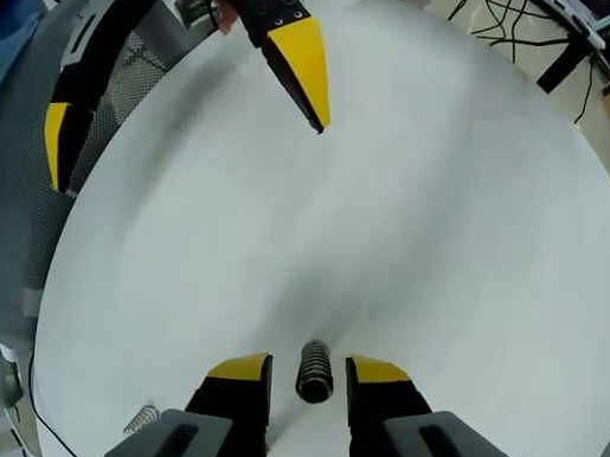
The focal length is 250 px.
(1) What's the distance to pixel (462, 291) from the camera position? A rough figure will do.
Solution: 14cm
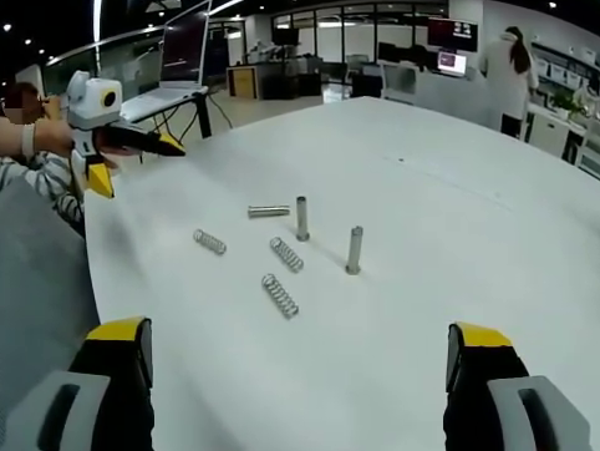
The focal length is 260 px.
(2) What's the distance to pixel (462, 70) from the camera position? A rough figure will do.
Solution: 239cm
